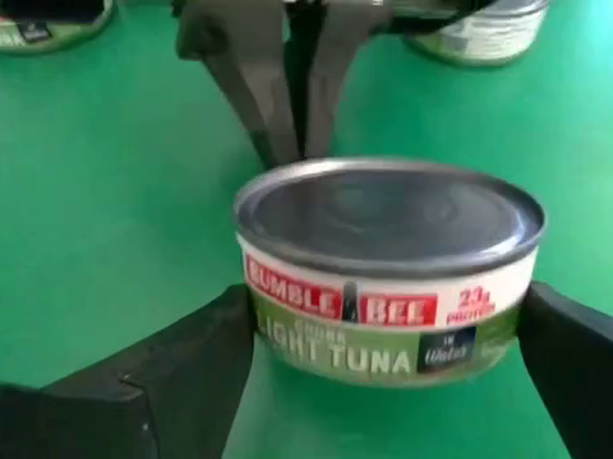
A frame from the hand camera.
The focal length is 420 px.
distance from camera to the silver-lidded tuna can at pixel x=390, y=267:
0.08 metres.
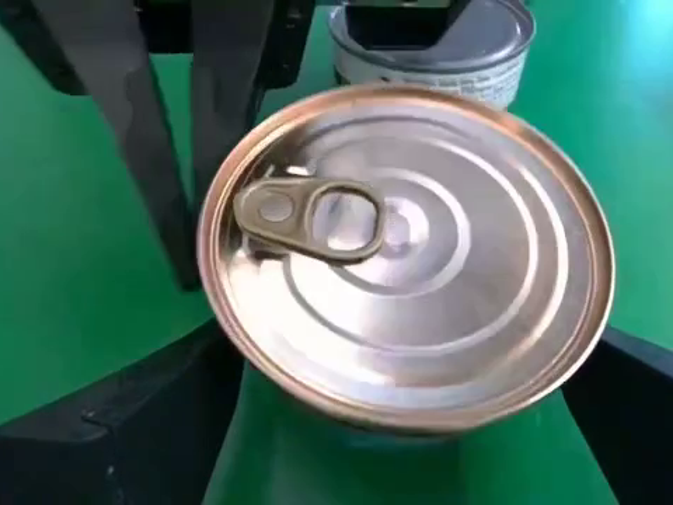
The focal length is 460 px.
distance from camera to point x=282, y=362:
0.08 metres.
